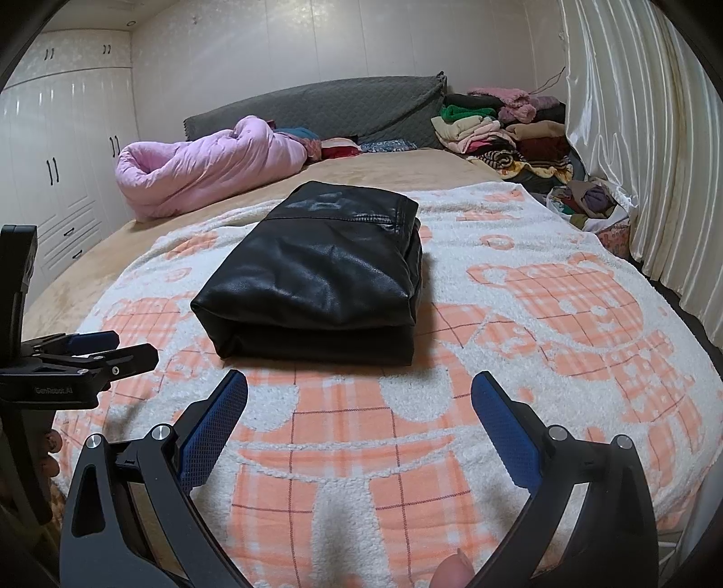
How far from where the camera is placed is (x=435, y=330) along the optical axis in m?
0.265

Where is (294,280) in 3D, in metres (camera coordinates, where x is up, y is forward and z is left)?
(0.014, 0.227, 0.054)

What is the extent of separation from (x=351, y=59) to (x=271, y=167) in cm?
146.6

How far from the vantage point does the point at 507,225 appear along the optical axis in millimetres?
467

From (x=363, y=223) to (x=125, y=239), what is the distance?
1.155 m

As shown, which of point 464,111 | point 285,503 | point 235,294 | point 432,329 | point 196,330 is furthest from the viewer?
point 464,111

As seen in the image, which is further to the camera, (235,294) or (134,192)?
(134,192)

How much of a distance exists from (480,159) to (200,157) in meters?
1.453

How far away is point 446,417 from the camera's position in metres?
0.189

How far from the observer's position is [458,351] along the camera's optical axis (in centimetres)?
23.7

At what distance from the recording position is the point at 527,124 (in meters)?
1.235

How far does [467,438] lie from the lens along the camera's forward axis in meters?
0.172

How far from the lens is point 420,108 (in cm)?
166.9

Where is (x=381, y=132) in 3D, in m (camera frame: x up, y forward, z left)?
(1.199, 1.771, -0.159)

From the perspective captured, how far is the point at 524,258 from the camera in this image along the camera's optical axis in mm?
366

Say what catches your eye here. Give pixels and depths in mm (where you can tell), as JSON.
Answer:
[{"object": "grey headboard cushion", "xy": [316, 104], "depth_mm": 1707}, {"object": "bed", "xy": [113, 260]}]

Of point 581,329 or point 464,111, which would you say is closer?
point 581,329

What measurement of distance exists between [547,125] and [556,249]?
1566 millimetres
